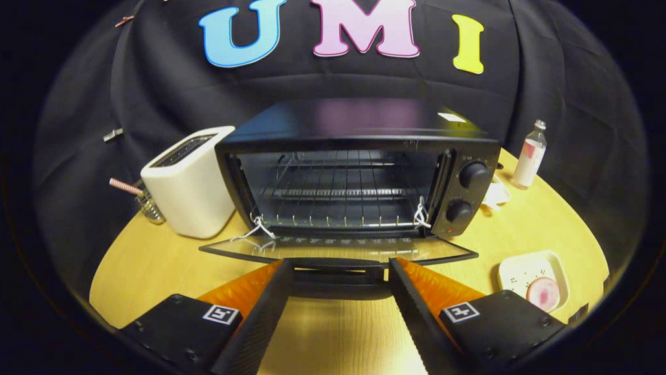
The z-distance from the camera to the spot at pixel (349,310) is 0.219 m.
Between the spot at pixel (454,210) and the spot at pixel (248,111), the one that comes first in depth is the spot at pixel (454,210).
The distance between the lens and the spot at pixel (458,133) is 0.199 m.
Between the spot at pixel (491,202) and the spot at pixel (370,112), the nearer to the camera turns out to be the spot at pixel (370,112).
